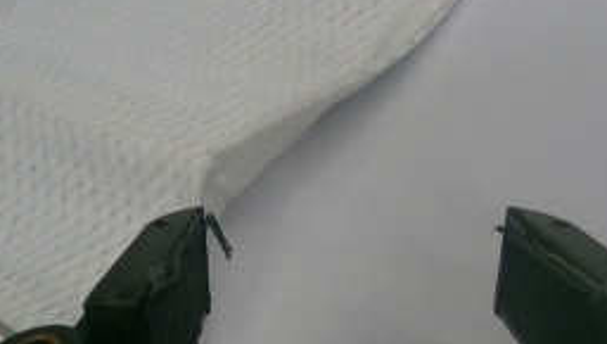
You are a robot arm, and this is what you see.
the spot at x=515, y=200 depth: 0.168m
range to the spot at x=522, y=126: 0.182m
sensor-to-spot at x=461, y=148 distance: 0.181m
less depth (the spot at x=226, y=252 vs the spot at x=124, y=283): the spot at x=124, y=283
the spot at x=179, y=269 camera distance: 0.081m
